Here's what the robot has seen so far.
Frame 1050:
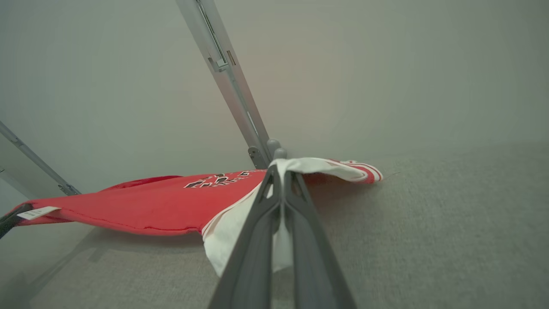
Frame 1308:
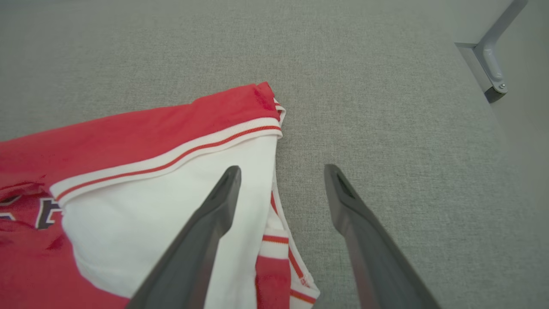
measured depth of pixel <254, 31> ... 10 inches
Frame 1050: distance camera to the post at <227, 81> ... 21 inches
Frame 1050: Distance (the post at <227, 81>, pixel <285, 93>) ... 6 inches
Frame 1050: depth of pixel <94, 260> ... 12 inches
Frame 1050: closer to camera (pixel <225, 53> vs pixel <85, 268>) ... pixel <85, 268>
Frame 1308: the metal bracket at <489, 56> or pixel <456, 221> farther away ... the metal bracket at <489, 56>
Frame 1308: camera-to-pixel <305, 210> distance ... 6 inches
